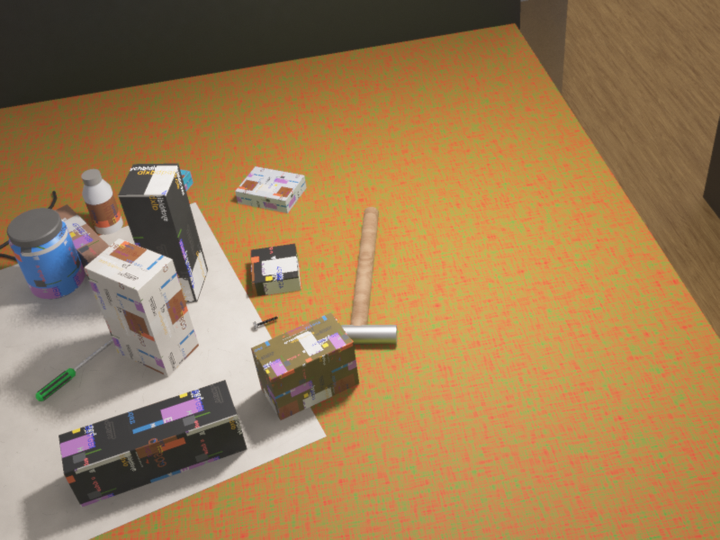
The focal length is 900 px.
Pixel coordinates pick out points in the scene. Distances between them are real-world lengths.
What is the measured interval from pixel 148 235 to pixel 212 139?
46.0 cm

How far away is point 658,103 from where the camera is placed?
3313mm

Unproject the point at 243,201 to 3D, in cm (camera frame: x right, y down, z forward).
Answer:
(-19.9, -11.7, 152.6)

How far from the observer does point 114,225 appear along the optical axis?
150.2 cm

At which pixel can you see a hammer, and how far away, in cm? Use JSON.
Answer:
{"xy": [364, 287], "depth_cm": 131.6}

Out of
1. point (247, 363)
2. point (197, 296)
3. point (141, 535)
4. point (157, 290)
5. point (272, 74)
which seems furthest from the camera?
point (272, 74)

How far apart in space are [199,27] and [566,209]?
849mm

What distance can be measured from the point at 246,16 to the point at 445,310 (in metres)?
0.843

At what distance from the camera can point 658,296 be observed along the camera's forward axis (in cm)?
128.0

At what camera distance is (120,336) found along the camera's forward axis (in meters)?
1.255

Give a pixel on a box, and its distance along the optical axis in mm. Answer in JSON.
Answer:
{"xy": [274, 270], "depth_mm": 1356}

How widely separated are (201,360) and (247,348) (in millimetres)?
68

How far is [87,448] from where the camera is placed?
42.60 inches

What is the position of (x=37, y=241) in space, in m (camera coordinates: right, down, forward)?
(-0.475, -0.042, 1.320)

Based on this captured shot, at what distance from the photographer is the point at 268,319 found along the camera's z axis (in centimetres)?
130.8

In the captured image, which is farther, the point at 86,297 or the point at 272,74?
the point at 272,74

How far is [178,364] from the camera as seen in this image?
1.264 m

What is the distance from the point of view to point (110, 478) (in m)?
1.090
